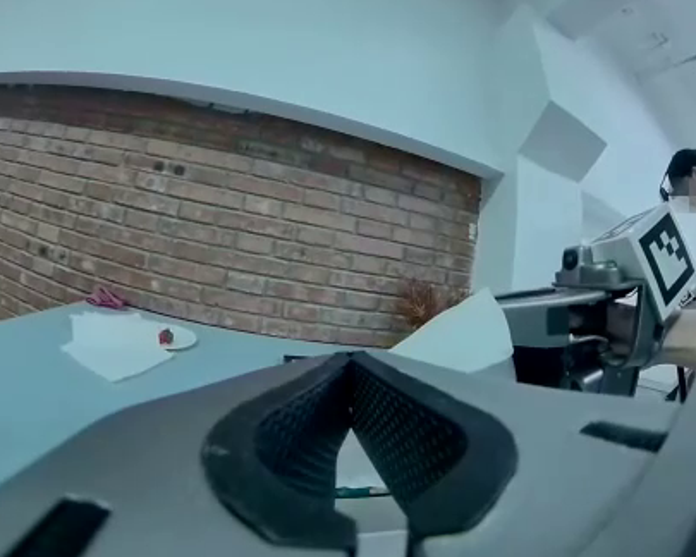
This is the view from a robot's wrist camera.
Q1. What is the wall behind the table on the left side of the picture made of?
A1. It is made of brown bricks.

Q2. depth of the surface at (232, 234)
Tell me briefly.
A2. Roughly 72.8 cm from the viewpoint.

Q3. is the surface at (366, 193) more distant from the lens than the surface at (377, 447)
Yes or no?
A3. Yes

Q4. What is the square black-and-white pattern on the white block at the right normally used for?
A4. It is a marker that cameras use to identify and track an object's position.

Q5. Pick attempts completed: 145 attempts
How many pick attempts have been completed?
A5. 145 attempts

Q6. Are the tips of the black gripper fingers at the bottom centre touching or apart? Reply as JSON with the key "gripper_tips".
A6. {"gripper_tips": "touching"}

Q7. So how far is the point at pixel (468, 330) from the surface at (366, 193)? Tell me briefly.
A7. About 72.6 cm, straight-line.

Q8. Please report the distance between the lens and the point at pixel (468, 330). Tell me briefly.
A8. 16.2 cm or so.

